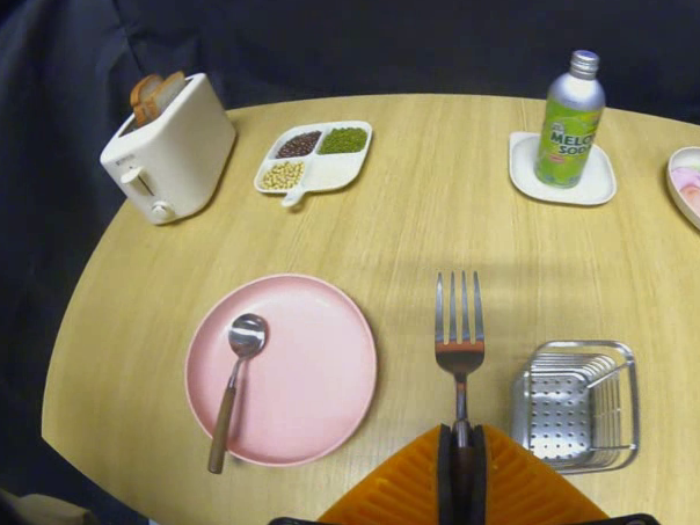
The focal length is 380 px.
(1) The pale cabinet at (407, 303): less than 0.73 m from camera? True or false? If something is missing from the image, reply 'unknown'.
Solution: unknown
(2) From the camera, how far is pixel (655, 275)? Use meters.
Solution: 0.308
